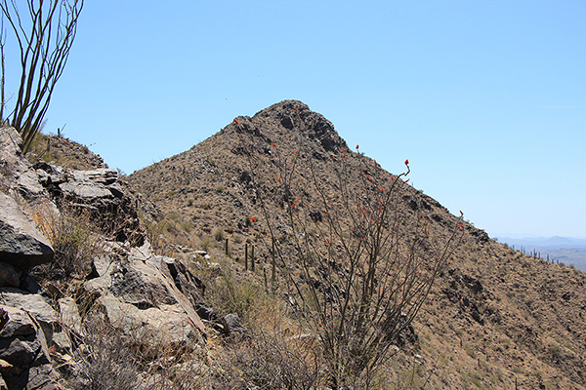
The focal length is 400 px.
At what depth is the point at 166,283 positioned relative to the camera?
4.96 metres

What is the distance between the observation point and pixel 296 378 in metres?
4.75

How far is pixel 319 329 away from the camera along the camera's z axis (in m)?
5.91

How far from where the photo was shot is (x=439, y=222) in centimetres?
4331

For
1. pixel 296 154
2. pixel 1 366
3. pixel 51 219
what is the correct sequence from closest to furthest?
1. pixel 1 366
2. pixel 51 219
3. pixel 296 154

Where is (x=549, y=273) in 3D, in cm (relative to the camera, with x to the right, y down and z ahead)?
(2473, 758, 3862)

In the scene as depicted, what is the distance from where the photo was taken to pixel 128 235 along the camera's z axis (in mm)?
5992

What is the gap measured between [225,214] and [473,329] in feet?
61.1

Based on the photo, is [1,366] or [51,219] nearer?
[1,366]

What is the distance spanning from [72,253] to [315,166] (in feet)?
125

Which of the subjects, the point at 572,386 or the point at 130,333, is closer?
the point at 130,333

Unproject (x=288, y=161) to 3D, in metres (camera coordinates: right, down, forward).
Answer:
(-0.46, -3.52, 41.88)

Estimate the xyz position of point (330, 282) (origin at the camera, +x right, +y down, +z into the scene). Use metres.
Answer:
(0.57, 1.32, 6.05)

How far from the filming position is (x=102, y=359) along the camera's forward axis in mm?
3217

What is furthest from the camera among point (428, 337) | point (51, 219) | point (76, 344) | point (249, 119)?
point (249, 119)

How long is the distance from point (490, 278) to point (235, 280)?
33.5 m

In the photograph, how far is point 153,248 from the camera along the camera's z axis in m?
7.54

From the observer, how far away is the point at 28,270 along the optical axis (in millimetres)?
3850

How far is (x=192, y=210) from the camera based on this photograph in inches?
972

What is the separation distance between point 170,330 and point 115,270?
105 cm

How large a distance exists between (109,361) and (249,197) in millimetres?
26591

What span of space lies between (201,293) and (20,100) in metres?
4.67

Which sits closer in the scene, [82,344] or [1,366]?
[1,366]
